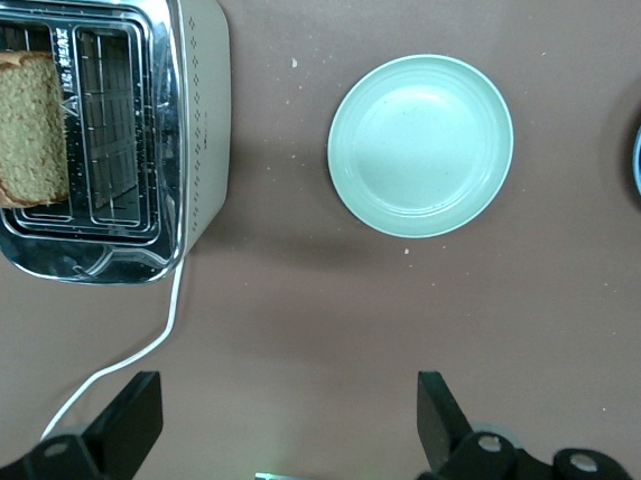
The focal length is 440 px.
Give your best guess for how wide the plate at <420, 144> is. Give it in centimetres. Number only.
19.8

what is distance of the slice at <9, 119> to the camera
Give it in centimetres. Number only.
28.1

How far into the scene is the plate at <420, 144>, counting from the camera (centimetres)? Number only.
48.4

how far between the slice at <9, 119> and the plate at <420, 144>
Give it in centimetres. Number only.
37.6

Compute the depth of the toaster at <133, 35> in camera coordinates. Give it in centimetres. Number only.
28.4

